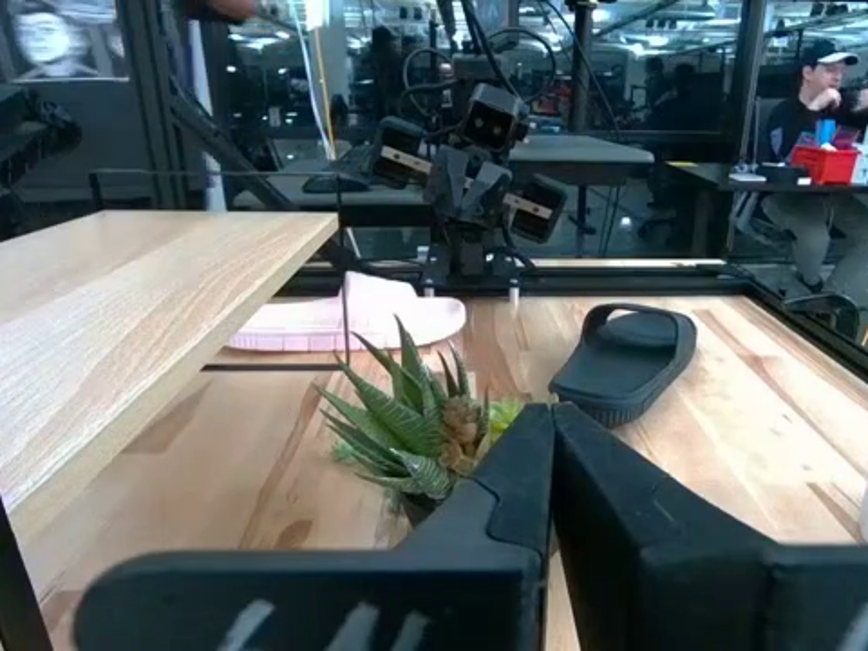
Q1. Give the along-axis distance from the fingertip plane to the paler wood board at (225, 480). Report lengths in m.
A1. 0.236m.

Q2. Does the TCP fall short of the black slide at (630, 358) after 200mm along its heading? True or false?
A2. True.

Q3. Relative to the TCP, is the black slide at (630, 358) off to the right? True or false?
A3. True.

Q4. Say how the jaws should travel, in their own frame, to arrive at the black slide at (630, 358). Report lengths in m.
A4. Right 0.106m / down 0.158m / forward 0.390m.

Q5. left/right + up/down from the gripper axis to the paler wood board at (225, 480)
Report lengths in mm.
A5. Left 196mm / down 180mm.

